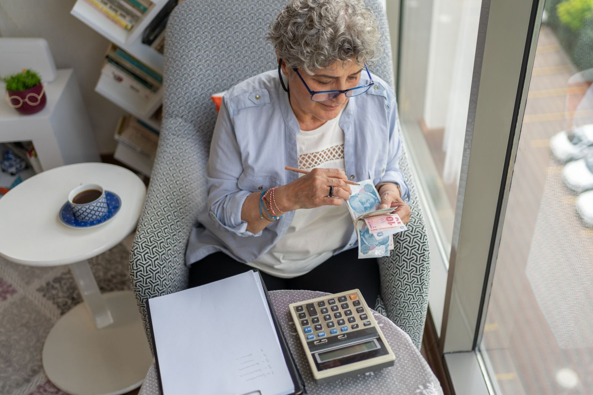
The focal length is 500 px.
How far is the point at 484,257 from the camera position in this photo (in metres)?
1.35

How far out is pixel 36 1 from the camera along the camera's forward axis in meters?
2.15

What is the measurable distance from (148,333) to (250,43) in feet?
3.10

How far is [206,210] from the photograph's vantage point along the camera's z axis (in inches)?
58.5

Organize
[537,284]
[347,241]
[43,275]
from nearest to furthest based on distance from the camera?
[537,284], [347,241], [43,275]

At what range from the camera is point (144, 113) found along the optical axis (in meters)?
2.25

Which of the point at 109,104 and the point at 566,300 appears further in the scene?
the point at 109,104

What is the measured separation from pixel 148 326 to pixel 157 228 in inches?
10.0

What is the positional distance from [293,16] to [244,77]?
554 mm

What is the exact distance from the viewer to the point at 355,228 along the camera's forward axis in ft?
4.03

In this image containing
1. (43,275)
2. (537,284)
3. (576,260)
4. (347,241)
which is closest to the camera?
(576,260)

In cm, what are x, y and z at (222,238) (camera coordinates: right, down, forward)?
(-20, 11, 138)

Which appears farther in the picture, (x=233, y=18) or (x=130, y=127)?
(x=130, y=127)

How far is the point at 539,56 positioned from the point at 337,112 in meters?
0.45

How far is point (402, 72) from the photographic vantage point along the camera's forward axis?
248 cm

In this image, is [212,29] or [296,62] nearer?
[296,62]

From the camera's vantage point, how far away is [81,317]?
190cm

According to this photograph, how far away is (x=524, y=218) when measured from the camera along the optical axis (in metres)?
1.18

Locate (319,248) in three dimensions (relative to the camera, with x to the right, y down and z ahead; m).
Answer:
(0.06, 0.14, 1.37)

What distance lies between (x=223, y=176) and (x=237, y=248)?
0.21 m

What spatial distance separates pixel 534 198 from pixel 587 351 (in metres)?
0.34

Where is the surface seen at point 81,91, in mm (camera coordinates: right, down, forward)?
(-1051, -517, 2445)

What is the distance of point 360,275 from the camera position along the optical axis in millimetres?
1371
